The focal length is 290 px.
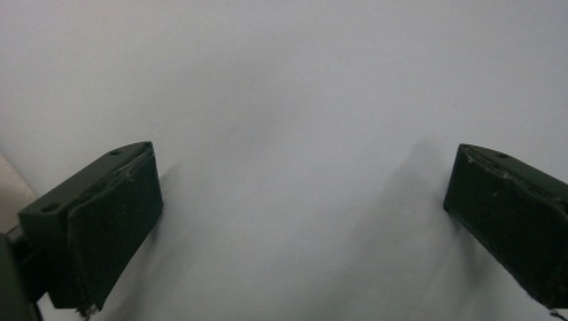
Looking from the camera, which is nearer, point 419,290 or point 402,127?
point 419,290

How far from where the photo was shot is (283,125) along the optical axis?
108 millimetres

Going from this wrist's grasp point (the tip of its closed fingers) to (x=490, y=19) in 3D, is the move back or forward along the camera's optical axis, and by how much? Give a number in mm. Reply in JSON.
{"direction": "forward", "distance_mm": 20}

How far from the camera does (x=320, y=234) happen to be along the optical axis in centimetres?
9.3

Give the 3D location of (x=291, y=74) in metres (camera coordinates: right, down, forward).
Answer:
(0.003, -0.035, 0.117)

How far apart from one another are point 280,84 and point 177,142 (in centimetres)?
4.5

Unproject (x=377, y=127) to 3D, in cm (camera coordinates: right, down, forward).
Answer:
(3.5, -1.2, 10.9)

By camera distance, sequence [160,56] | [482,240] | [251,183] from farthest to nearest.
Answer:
[160,56]
[251,183]
[482,240]

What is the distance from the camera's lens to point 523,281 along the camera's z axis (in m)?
0.06

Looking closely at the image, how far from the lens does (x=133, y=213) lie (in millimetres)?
72

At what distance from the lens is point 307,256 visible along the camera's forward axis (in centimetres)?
9.1

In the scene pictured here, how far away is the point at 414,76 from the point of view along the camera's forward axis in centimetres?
11.8

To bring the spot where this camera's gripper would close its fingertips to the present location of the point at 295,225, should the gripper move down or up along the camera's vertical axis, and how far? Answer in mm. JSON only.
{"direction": "down", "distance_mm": 19}

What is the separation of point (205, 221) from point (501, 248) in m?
0.08

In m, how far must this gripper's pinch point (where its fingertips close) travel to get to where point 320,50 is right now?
0.05

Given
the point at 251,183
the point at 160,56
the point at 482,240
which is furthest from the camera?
the point at 160,56

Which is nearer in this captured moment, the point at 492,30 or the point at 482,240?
the point at 482,240

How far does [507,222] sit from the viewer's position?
0.07m

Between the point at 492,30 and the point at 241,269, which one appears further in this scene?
the point at 492,30

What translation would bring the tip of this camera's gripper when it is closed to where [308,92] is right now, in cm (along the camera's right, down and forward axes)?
(0.0, -2.9, 0.2)

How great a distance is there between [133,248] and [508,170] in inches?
3.59

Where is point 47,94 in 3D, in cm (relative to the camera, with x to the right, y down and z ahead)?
(-9.2, -2.6, 11.2)

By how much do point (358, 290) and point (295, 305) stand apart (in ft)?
0.06

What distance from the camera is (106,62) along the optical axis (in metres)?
0.12

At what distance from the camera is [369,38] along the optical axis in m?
0.13

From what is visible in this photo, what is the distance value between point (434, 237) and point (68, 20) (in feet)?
0.56

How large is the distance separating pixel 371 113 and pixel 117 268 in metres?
0.10
